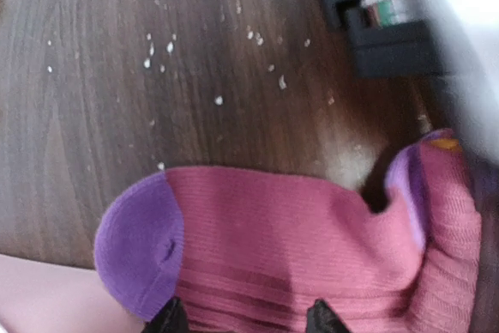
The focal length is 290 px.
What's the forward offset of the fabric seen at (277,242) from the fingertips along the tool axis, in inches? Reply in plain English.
The along-axis distance from the fingertips to the fabric seen at (277,242) works out to 1.3 in.
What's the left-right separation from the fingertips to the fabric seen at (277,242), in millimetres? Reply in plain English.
The lateral move that lines the hand up with the fabric seen at (277,242) is 15 mm right.
